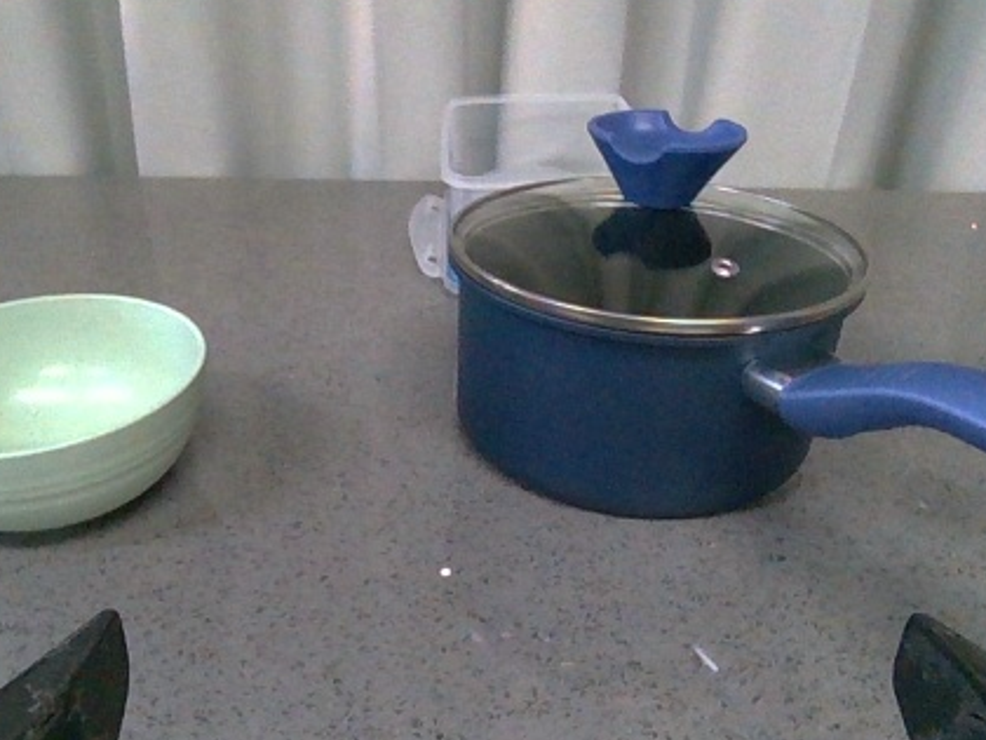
### How far are the gripper fingertips from the whole pot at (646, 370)? Tell me briefly.
25.3 cm away.

### How far forward of the tool tip is the green bowl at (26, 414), along the tool axis? Tell me briefly.
29.6 cm from the fingertips.

### Does the green bowl appear on the left or right relative to the tool tip? Tell me briefly.
Looks like left.

